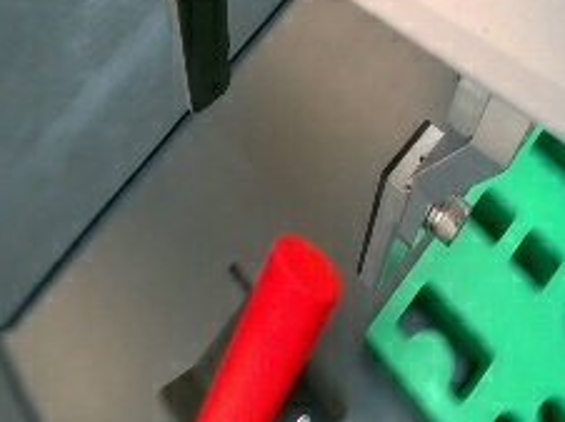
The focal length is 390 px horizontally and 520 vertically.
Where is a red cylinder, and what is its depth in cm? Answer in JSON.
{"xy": [296, 293], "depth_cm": 23.7}
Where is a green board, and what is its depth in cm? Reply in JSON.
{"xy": [488, 333], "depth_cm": 28.5}
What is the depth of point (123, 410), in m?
0.371
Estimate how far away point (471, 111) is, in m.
0.089
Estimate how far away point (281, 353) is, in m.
0.252
